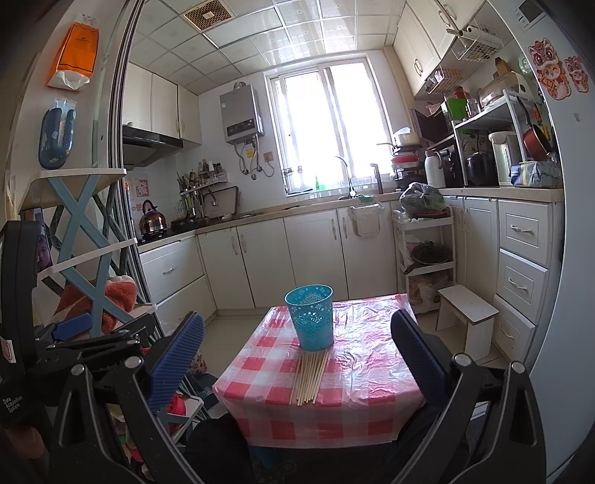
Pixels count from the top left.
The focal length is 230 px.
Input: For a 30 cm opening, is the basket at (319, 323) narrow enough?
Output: Yes.
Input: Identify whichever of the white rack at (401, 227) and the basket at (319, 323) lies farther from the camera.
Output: The white rack lies farther out.
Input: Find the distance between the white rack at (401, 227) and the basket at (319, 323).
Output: That's roughly 895 mm.
